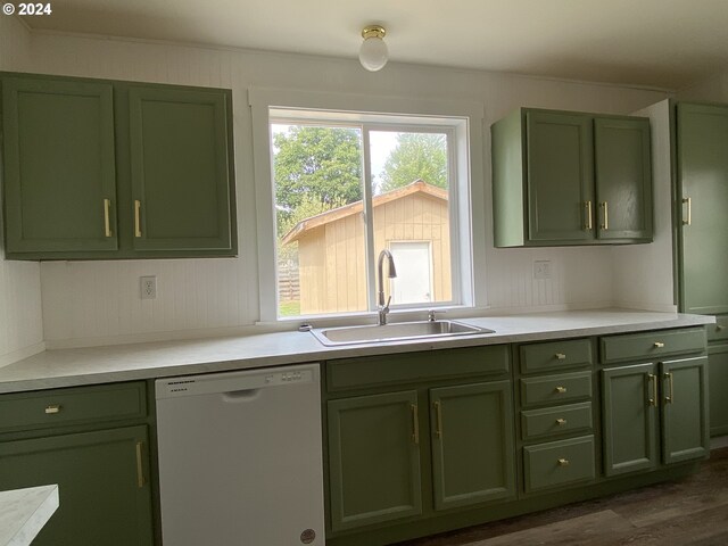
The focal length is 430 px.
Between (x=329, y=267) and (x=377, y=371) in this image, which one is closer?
(x=377, y=371)

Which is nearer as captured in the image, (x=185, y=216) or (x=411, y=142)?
(x=185, y=216)

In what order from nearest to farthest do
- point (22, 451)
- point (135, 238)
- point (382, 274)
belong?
point (22, 451), point (135, 238), point (382, 274)

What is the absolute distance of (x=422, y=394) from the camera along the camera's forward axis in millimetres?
1972

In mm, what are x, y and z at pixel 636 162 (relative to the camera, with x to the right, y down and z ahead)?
(1668, -679, 2648)

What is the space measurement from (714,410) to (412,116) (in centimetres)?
258

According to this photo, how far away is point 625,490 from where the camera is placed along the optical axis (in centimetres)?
235

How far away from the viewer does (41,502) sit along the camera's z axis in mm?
693

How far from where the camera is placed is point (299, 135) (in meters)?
2.54

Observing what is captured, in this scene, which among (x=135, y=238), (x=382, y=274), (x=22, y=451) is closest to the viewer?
(x=22, y=451)

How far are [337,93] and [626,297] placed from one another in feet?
7.65

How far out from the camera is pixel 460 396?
2.02 meters

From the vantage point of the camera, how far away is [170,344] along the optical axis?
2137mm

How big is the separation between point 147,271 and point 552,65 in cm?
269

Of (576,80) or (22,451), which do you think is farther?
(576,80)

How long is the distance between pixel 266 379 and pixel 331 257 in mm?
1017

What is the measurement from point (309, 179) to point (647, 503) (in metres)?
2.52

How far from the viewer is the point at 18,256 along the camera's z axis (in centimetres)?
178

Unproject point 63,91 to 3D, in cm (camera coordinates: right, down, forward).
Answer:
(-126, -76, 182)

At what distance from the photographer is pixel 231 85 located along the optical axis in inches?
92.6

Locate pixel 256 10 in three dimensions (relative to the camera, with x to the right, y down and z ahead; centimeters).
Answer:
(-50, -122, 202)

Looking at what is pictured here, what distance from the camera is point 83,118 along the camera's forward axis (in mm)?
1845

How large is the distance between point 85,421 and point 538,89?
3108mm
